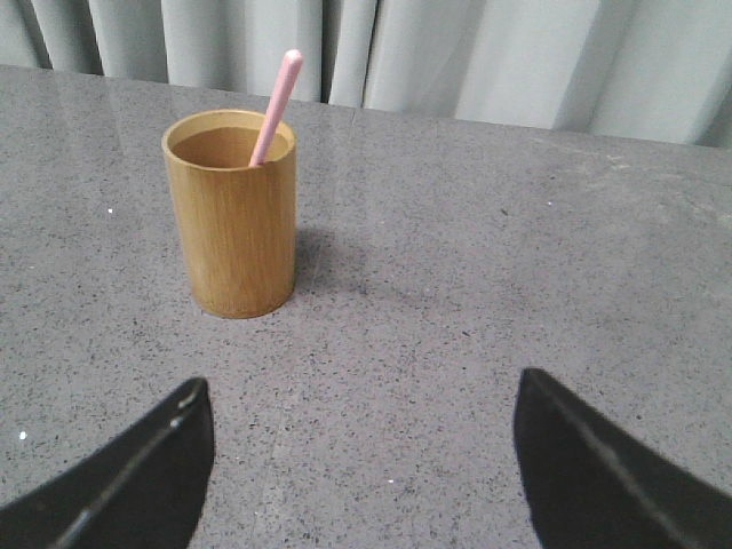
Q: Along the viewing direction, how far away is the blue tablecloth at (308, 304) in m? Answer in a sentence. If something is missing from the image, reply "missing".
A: missing
Q: What's the camera depth reading for the bamboo holder at (232, 212) in m? Answer in a sentence. If something is missing from the image, reply "missing".
A: That's 0.347 m.
Q: Tell me: pixel (228, 321) or pixel (96, 209), which is nearer the camera? Answer in a sentence.
A: Pixel (228, 321) is nearer.
